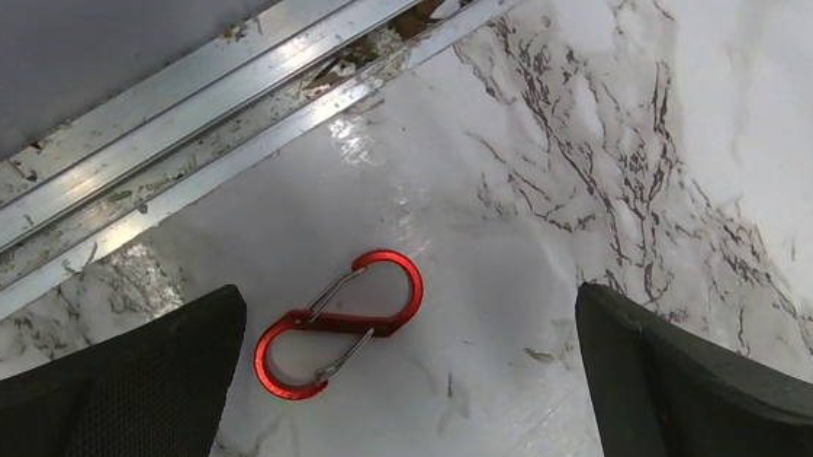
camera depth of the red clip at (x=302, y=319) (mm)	153
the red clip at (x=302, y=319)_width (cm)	1.8
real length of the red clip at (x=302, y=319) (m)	0.051
